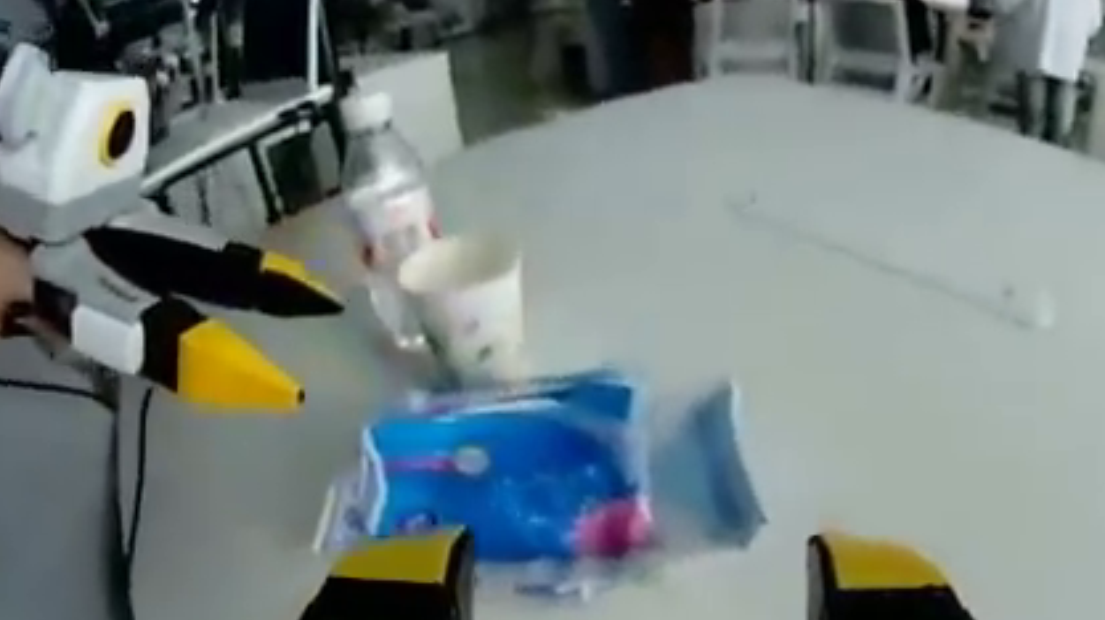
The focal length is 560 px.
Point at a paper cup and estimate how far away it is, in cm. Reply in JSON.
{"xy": [470, 332], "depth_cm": 29.9}
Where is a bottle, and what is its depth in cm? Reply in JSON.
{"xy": [385, 189], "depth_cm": 31.8}
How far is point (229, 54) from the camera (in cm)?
106.5
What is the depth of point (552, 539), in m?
0.227
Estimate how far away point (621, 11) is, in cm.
335.1
